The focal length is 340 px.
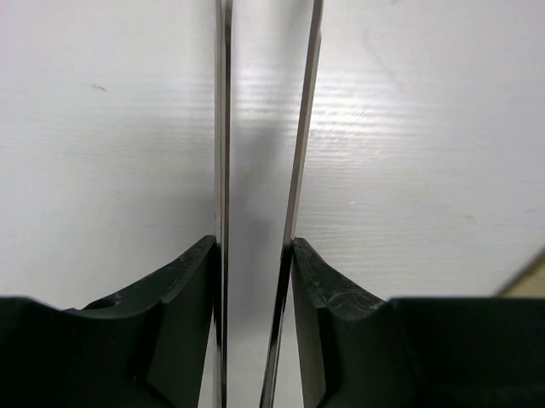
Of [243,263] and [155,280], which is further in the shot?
[243,263]

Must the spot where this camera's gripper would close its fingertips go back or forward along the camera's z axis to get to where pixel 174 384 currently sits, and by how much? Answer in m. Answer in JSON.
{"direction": "back", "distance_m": 0.067}

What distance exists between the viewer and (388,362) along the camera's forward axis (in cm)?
3.7

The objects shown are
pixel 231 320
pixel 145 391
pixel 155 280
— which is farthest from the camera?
pixel 231 320

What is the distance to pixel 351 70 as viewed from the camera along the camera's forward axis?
176 millimetres

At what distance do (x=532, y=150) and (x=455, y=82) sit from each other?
0.061 metres

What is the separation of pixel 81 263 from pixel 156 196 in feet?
0.201

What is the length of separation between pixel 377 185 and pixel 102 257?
16.3 centimetres

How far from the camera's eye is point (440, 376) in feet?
0.095

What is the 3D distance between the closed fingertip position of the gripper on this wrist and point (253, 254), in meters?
0.047

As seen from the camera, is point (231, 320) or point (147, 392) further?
point (231, 320)

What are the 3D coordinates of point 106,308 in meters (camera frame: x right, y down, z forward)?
(-0.034, 0.021, 0.070)

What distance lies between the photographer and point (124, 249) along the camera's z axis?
19.3cm

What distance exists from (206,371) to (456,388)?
211mm

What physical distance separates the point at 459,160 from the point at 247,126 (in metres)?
0.120

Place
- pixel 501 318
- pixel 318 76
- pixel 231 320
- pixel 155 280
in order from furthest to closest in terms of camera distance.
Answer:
pixel 231 320, pixel 318 76, pixel 155 280, pixel 501 318

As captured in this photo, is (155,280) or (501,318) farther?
(155,280)

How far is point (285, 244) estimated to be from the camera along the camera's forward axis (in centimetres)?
18.9

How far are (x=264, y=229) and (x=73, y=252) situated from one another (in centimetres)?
11.2

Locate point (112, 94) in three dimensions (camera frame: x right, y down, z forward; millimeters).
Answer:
(-81, -60, 176)

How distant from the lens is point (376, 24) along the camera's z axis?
17.2cm

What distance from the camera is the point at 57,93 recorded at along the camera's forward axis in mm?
175

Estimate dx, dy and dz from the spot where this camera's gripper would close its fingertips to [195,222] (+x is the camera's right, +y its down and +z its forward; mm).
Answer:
(-35, -8, 41)

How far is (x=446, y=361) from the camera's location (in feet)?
0.097

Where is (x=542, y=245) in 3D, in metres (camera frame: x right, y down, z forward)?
(0.166, 0.023, 0.198)

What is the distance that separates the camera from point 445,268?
200 mm

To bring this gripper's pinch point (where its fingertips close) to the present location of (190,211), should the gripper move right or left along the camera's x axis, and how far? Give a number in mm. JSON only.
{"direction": "left", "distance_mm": 37}
